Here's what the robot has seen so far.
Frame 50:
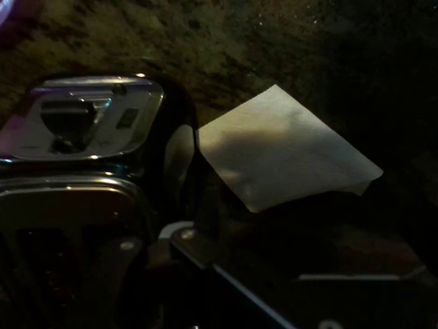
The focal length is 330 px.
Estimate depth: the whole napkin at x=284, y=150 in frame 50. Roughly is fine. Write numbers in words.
forty-three centimetres
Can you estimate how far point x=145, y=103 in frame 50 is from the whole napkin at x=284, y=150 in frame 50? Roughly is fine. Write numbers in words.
nineteen centimetres
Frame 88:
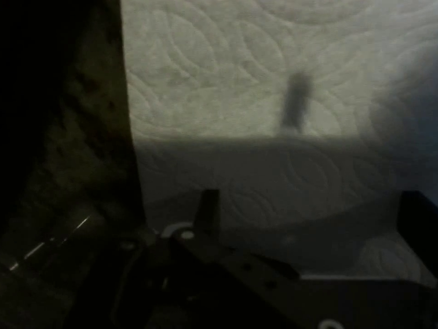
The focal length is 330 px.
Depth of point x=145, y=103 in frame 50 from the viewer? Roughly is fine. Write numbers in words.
thirty-three centimetres
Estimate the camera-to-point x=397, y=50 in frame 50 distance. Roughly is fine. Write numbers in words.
thirty-eight centimetres
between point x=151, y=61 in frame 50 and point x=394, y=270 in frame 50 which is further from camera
point x=394, y=270 in frame 50
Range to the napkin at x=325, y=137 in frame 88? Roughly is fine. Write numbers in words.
fifteen centimetres
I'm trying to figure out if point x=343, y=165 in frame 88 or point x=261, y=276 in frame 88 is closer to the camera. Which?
point x=261, y=276 in frame 88
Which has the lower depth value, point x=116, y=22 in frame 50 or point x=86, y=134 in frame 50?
point x=86, y=134 in frame 50
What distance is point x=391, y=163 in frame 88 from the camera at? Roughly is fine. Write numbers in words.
fourteen centimetres
